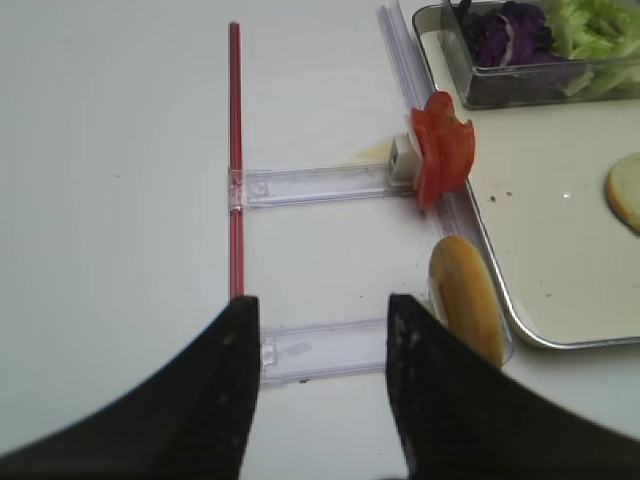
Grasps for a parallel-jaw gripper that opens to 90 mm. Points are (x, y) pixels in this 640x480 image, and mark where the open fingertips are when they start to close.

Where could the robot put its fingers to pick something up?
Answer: [[374, 164], [477, 135]]

